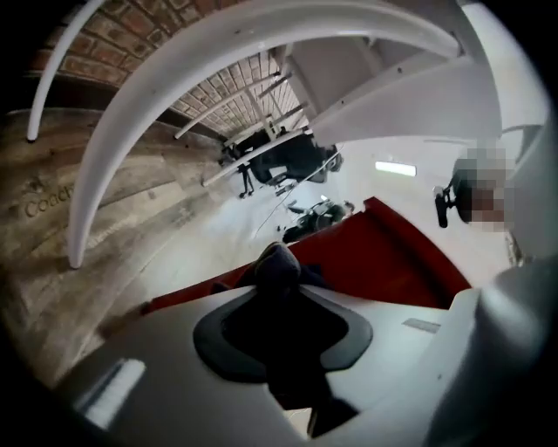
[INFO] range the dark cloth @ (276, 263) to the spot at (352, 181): 472 cm.
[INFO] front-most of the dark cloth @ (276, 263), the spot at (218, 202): The dark cloth @ (276, 263).
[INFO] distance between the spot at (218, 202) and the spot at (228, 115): 84 cm.
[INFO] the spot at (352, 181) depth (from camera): 390 cm.
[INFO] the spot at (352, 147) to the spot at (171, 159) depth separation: 277 cm.
